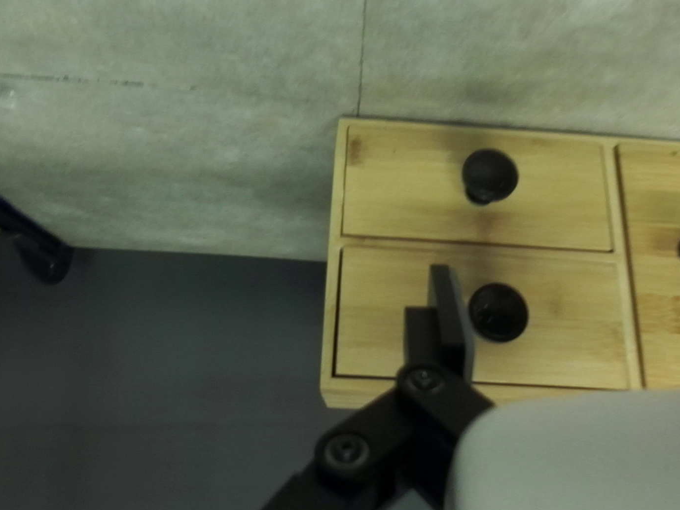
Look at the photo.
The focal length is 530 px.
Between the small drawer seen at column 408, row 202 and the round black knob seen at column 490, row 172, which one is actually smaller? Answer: The round black knob.
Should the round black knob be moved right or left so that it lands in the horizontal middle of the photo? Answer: Left.
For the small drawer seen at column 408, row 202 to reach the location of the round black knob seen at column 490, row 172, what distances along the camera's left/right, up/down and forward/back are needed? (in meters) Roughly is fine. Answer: Right by 0.04 meters; up by 0.01 meters; back by 0.01 meters.
